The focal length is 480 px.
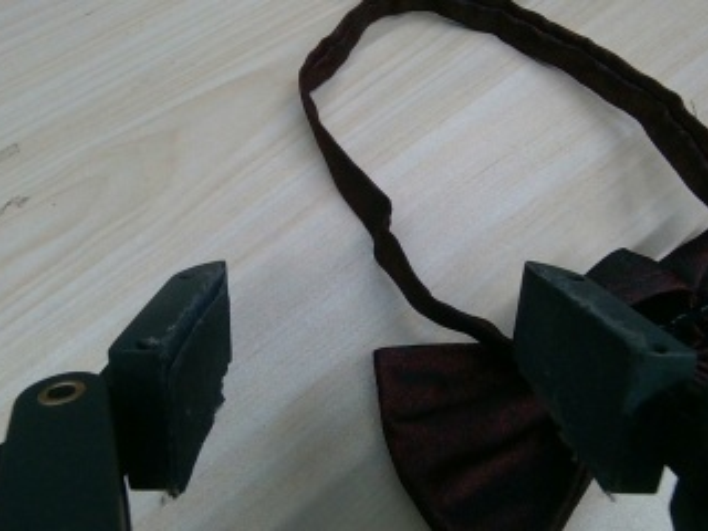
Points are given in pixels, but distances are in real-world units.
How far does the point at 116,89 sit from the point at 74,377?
6.28 inches

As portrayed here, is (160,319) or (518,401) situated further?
(518,401)

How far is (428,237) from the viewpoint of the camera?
0.506 ft

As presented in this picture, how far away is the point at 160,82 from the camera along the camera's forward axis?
0.621ft

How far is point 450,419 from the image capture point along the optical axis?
0.400 ft

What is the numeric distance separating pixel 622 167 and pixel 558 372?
0.353ft

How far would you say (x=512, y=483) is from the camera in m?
0.115

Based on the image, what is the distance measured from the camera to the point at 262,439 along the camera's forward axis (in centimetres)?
12.8

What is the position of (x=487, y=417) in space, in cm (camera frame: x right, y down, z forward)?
(3.2, 3.6, 11.6)

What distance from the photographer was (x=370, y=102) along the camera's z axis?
0.593 ft

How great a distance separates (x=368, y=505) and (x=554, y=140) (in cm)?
13.2

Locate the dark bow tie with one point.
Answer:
(481, 430)

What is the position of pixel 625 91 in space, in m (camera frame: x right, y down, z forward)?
(0.095, -0.061, 0.173)

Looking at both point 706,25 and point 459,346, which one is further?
point 706,25

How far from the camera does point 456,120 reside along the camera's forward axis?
17.5 centimetres

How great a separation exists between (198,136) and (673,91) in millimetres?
172

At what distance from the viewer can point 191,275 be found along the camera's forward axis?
0.298ft

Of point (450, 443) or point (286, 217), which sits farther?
point (286, 217)
